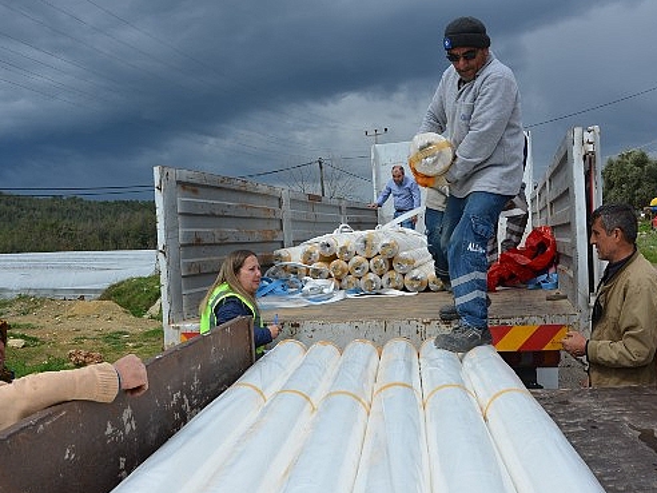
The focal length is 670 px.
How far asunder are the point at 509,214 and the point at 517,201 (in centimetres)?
22

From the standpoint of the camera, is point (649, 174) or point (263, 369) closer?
point (263, 369)

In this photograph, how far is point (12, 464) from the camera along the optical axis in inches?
62.4

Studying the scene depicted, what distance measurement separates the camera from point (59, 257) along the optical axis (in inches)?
1155

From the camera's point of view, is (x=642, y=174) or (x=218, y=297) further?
(x=642, y=174)

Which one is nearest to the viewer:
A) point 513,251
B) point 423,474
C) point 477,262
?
point 423,474

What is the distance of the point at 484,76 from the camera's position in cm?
373

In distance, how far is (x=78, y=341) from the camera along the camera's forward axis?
12111 millimetres

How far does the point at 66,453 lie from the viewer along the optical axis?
1.80m

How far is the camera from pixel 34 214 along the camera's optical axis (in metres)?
67.1

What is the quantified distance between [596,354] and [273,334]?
5.62 ft

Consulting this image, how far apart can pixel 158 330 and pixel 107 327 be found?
1.44 m

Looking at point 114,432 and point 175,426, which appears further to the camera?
point 175,426

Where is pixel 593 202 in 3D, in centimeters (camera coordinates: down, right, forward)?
(-26, 158, 401)

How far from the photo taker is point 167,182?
14.2 feet

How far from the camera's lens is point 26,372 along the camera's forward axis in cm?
938

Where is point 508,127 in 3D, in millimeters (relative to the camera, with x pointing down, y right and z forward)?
(-680, 1027, 3845)

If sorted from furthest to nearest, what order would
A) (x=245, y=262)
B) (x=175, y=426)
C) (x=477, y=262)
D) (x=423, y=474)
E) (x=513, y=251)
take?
(x=513, y=251), (x=245, y=262), (x=477, y=262), (x=175, y=426), (x=423, y=474)

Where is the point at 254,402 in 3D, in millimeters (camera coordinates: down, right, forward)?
(596, -282, 2564)

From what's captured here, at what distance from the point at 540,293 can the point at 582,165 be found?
1.26 m

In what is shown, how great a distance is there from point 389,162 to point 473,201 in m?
7.61

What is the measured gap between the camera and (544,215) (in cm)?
650

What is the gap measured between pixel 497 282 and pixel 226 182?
2.26 meters
